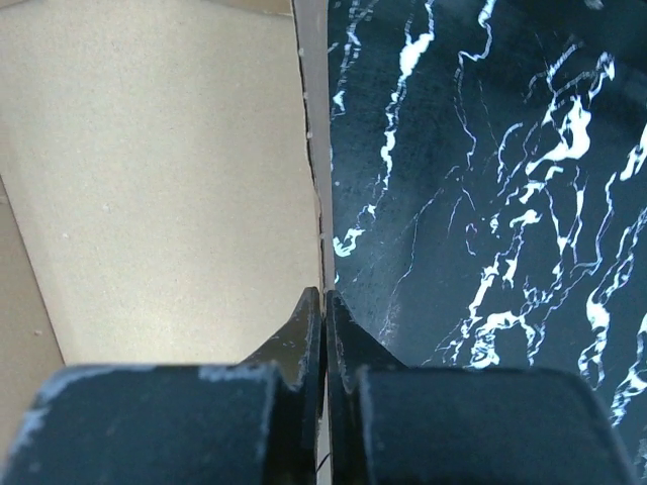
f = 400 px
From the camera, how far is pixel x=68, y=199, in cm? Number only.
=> 22
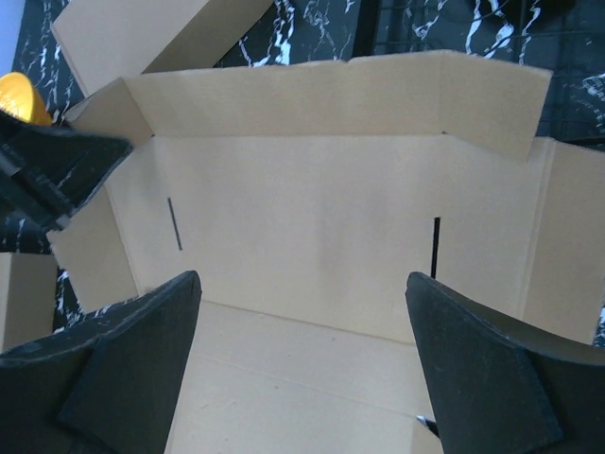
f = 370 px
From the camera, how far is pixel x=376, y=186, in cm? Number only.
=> 29
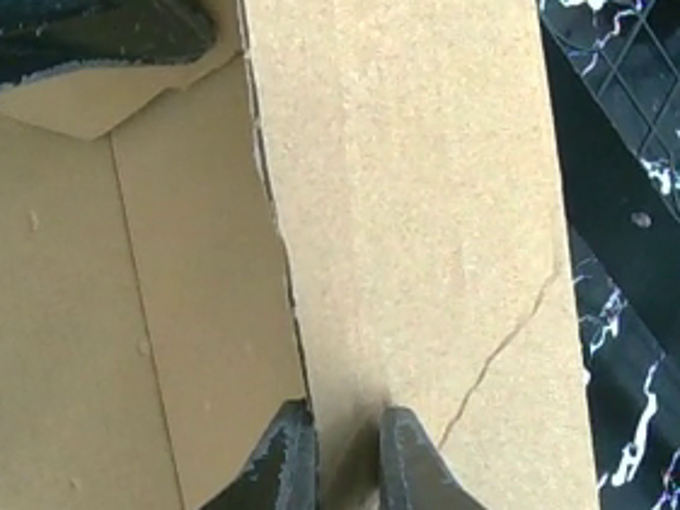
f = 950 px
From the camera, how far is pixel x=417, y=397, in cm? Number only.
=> 14
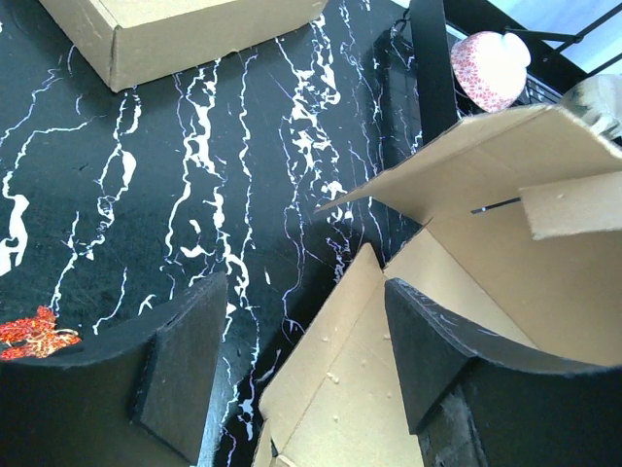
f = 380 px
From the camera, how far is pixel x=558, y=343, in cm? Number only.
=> 35
